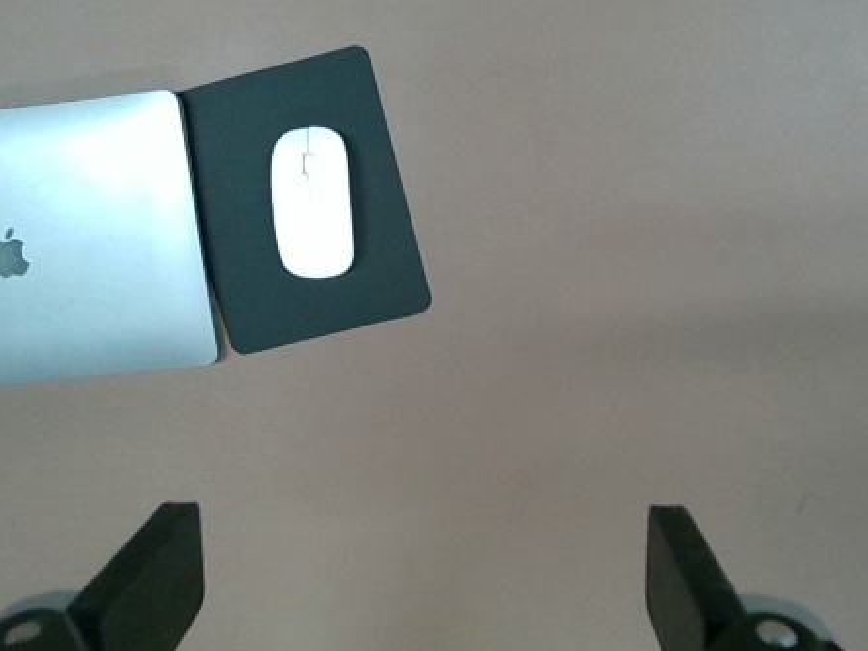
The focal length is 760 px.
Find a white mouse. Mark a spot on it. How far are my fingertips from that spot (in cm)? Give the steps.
Where the fingertips would meet: pixel (424, 545), depth ≈ 16.4 cm
White mouse: pixel (311, 196), depth ≈ 56.1 cm
Ahead = object depth - fingertip depth = 56.1 - 16.4 = 39.7 cm
Right of the fingertips ≈ -10.8 cm
Down from the fingertips ≈ -10.8 cm
Straight-line distance = sqrt(ahead^2 + right^2 + down^2) = sqrt(39.7^2 + (-10.8)^2 + (-10.8)^2) = 42.5 cm
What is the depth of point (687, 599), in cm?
12.2
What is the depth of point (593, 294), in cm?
58.8
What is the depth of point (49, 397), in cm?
60.5
